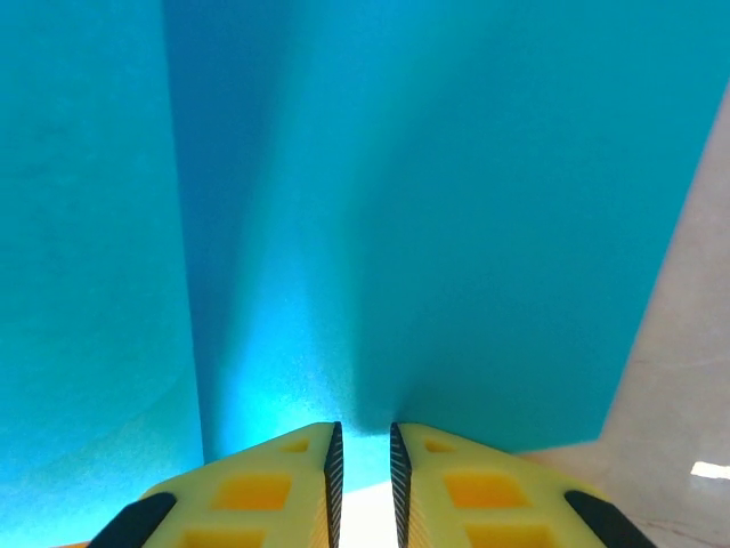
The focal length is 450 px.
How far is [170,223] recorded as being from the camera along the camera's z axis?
90 mm

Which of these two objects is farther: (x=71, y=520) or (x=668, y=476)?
(x=71, y=520)

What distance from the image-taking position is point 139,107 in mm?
79

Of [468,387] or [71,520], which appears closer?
[468,387]

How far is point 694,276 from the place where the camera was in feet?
0.161

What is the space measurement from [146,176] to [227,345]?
0.130ft

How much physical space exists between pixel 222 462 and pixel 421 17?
7.2 cm

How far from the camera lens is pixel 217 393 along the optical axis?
10.7cm

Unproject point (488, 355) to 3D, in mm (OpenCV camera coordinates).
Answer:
(21, 13, 72)

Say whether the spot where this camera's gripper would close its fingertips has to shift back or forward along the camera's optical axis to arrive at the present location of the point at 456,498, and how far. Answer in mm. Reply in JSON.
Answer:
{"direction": "back", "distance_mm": 21}

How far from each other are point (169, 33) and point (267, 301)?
0.168 feet

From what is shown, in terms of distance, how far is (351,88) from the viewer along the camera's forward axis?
66 mm

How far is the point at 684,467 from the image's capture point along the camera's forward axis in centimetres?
6.0

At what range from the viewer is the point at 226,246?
91 millimetres

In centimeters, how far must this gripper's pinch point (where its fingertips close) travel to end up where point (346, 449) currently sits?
1.0

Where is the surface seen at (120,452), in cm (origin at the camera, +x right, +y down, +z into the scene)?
(-5.8, 4.3, 10.8)

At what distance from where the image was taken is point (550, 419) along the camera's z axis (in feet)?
0.229

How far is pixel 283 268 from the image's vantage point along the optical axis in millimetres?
87

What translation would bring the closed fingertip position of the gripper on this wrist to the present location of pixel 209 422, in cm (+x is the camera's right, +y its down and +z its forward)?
(-3.9, 0.2, 1.8)

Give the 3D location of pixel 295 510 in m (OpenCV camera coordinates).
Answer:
(-0.009, 0.032, 0.060)

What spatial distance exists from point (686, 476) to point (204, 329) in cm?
9.0

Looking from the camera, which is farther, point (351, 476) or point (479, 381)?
point (351, 476)

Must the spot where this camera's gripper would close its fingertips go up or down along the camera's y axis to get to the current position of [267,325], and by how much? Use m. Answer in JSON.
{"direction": "up", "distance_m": 0.024}

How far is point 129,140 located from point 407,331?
61mm

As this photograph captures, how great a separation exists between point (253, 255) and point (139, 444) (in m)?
0.059
